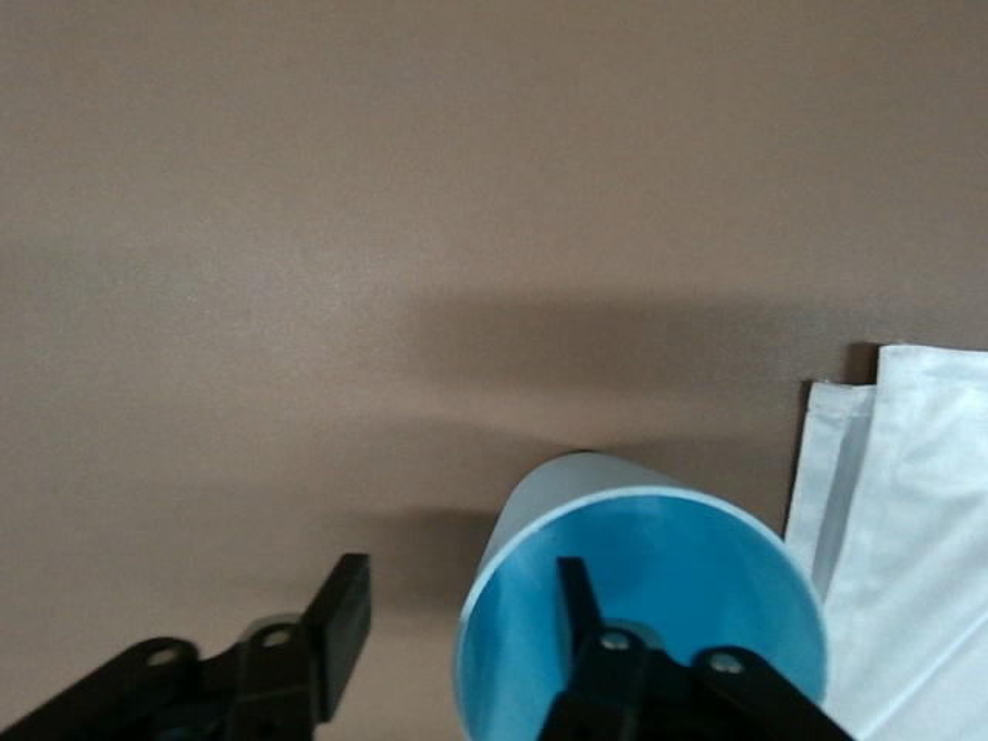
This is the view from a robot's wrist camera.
Give me the side offset to the shiny white cloth seen at column 886, row 528, measured from the fingertips. No need to be exact.

It comes to 139 mm right.

How much further along its pointing direction must the tool tip go to reach the level of the shiny white cloth seen at column 886, row 528? No need to be exact.

Approximately 34 mm.

how much do we shift the wrist sideways to center the fingers on the blue cup seen at column 687, row 571
No need to be exact.

For the blue cup seen at column 687, row 571: 68 mm right.

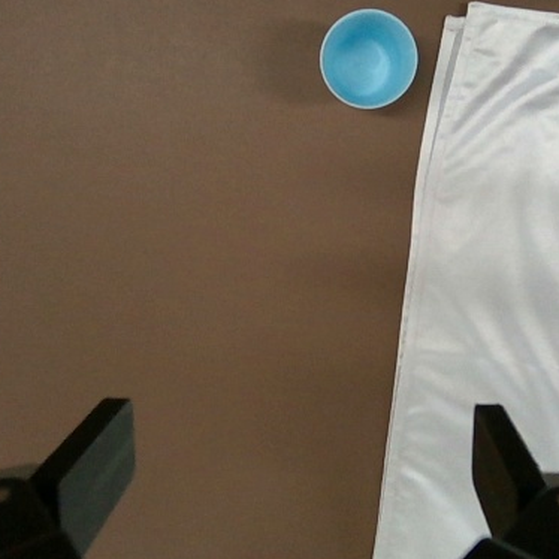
Give me the side offset to the blue cup seen at column 368, row 54, measured from the fingertips. No need to be exact.

It comes to 35 mm right.

How much further along its pointing direction must the tool tip go to reach the level of the blue cup seen at column 368, row 54? No need to be exact.

Approximately 384 mm.

